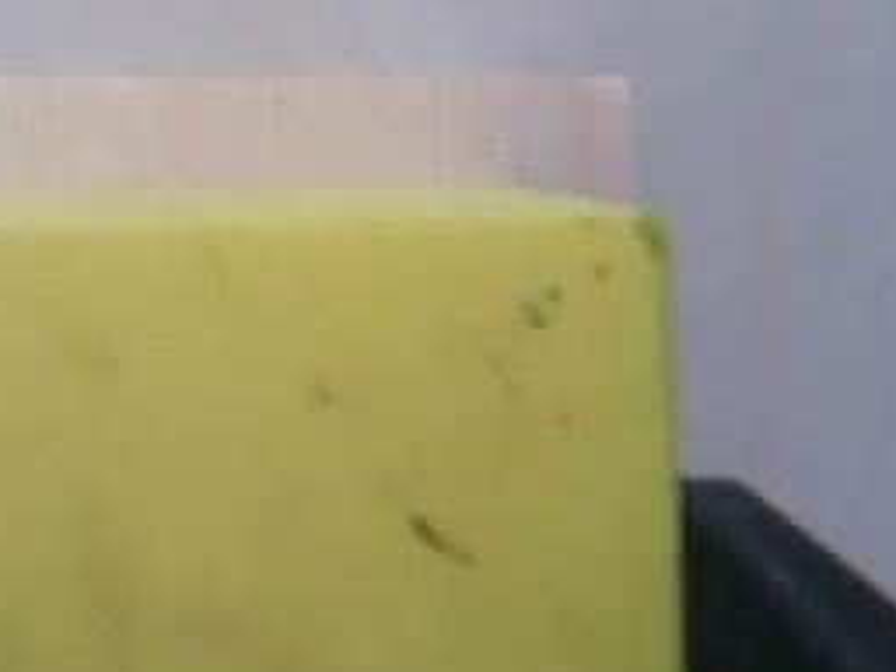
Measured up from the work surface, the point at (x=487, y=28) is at 0.00 m.
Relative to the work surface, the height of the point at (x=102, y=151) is 0.08 m.
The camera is 0.25 m above the work surface.
